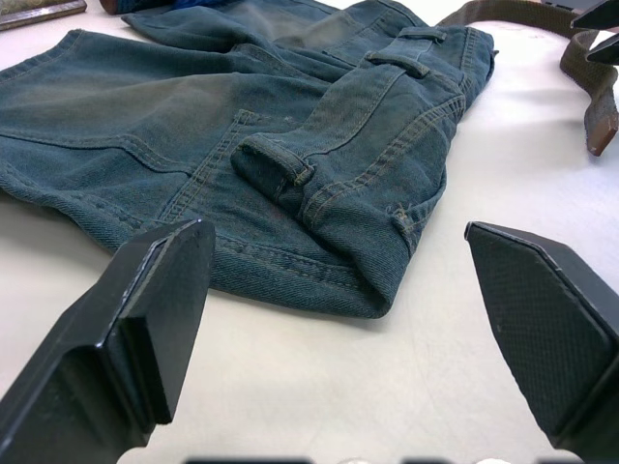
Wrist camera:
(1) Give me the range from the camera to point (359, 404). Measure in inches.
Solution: Point (359, 404) sits about 6.1 in away.
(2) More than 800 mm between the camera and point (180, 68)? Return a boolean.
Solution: false
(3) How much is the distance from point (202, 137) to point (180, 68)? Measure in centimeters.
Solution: Straight line: 12.5 cm.
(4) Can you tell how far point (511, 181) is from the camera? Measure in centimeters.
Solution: 27.1 cm.
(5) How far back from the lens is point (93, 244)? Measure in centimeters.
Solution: It's about 20.5 cm away.
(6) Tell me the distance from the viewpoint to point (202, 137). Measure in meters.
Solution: Its depth is about 0.277 m.
